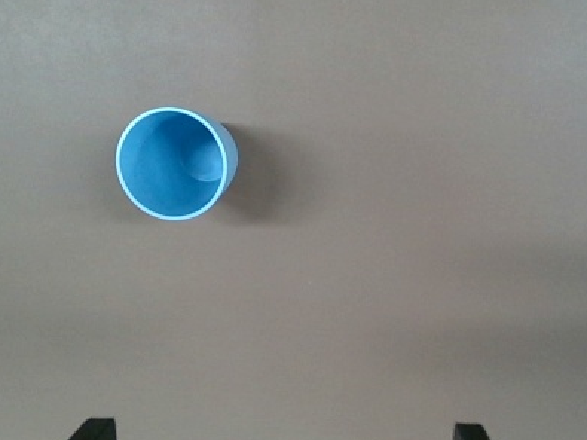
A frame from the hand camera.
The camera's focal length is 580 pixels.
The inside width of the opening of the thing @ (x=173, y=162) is 0.073 meters.
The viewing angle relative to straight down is 11°.
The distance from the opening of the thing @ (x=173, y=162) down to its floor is 0.103 meters.
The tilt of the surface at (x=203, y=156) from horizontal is 5°.
